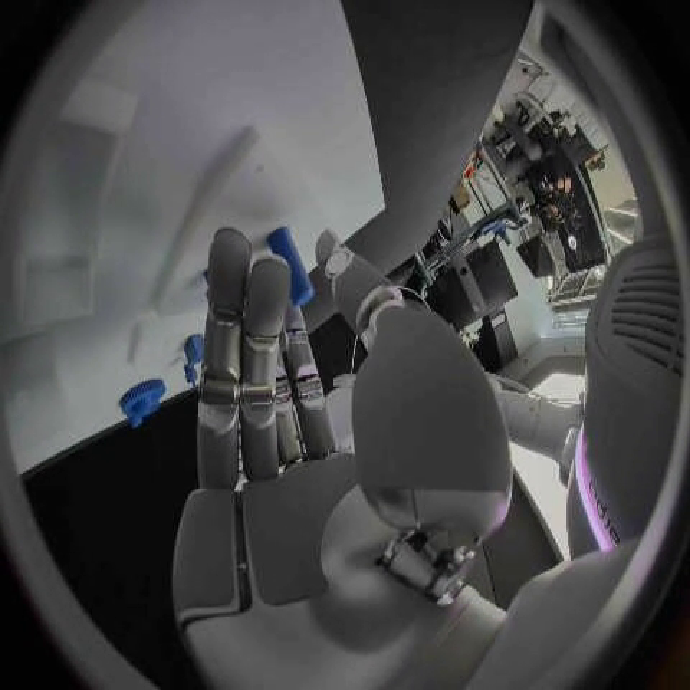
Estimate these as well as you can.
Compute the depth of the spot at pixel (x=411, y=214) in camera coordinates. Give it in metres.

0.255

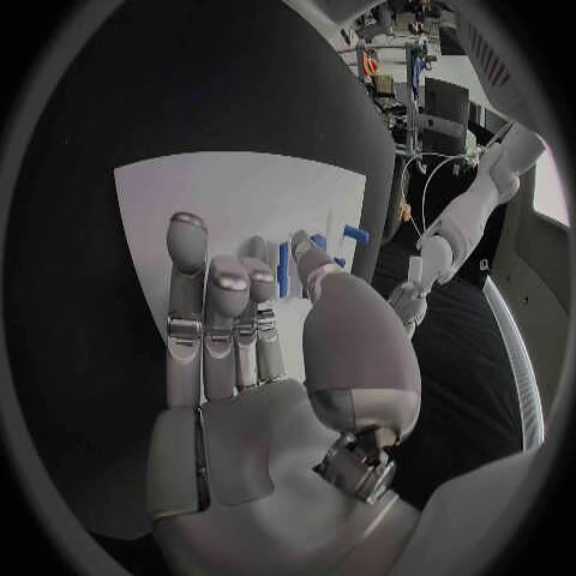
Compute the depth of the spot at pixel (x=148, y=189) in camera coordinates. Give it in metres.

0.069

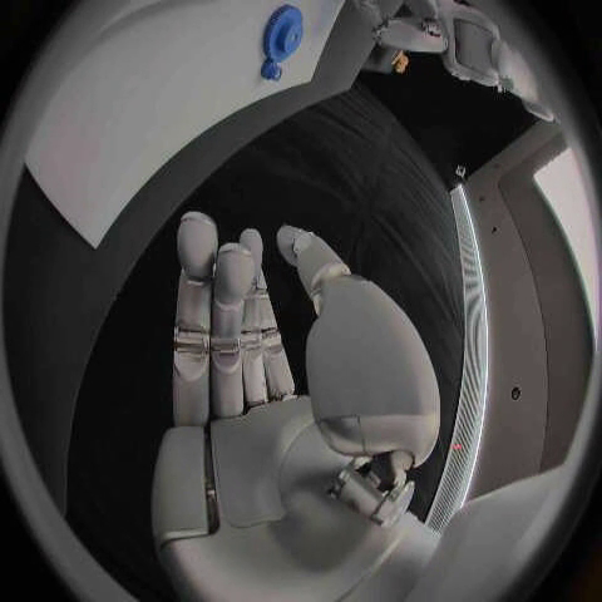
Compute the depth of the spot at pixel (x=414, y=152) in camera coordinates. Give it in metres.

1.649

